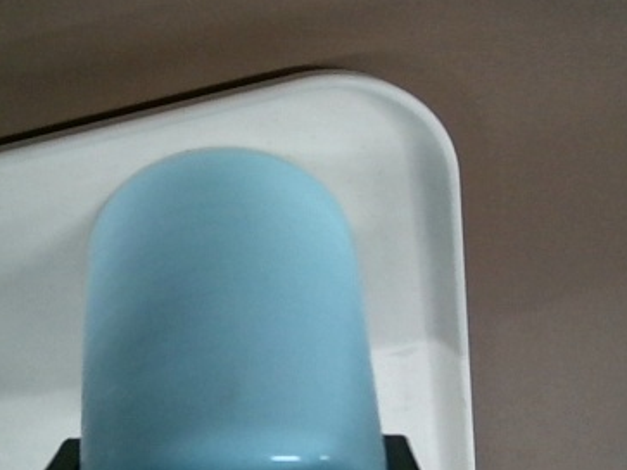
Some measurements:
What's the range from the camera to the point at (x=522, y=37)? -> About 167 mm
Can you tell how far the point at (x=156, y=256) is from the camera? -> About 143 mm
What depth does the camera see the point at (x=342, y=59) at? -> About 162 mm
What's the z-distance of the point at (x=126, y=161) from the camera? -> About 165 mm
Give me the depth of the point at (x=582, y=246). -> About 209 mm
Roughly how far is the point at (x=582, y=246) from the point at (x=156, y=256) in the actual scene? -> About 134 mm
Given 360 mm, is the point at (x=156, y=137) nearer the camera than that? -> Yes
